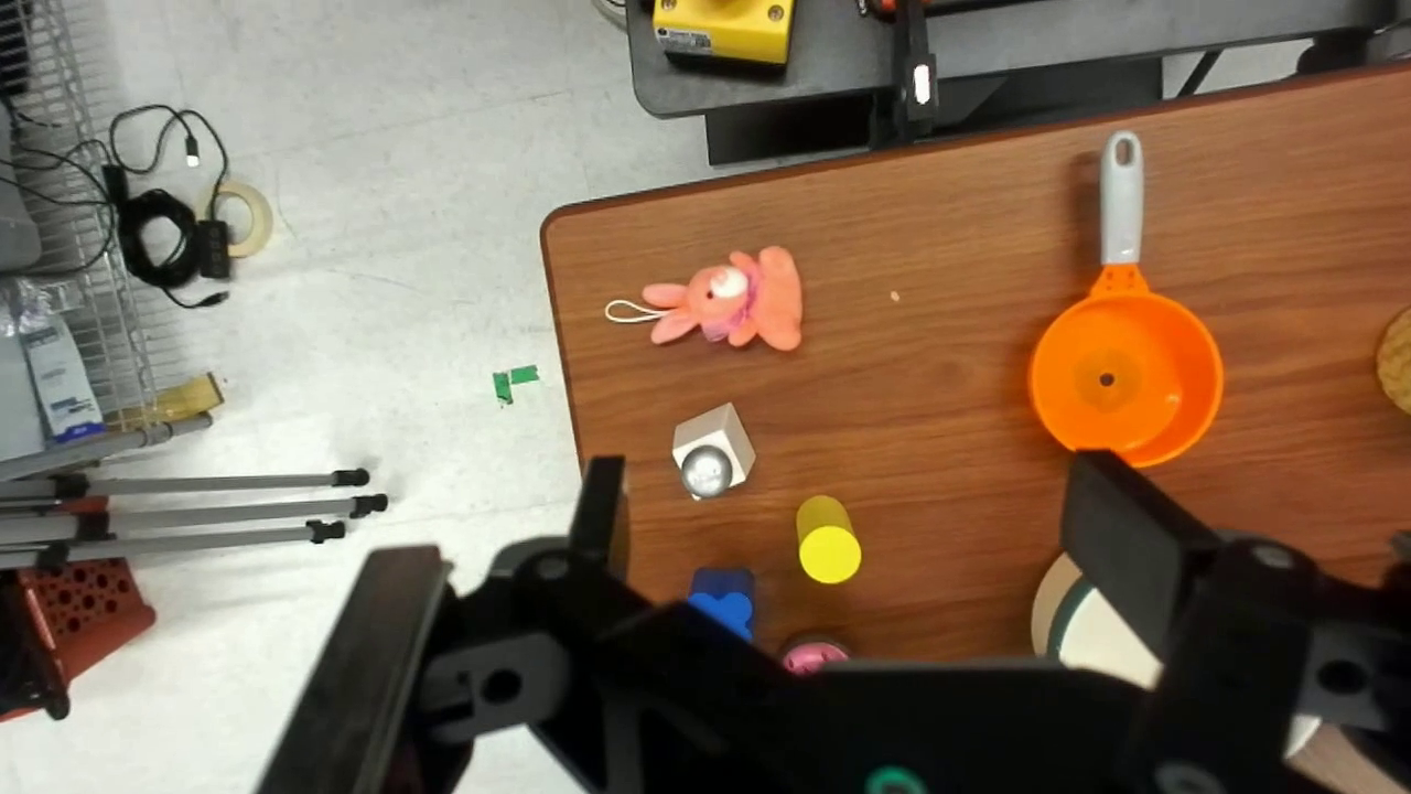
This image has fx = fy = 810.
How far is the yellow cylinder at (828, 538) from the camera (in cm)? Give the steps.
Actual size ≈ 2.8 cm
Edges: (799, 542), (855, 536)
Size in the image = √((855 − 799)² + (542 − 536)²) = 56 px
Distance from the camera = focal length × actual size / size in the image = 810 × 2.8 / 56 = 40.5 cm
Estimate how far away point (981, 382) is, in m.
0.446
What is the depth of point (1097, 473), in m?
0.150
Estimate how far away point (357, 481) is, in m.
1.291
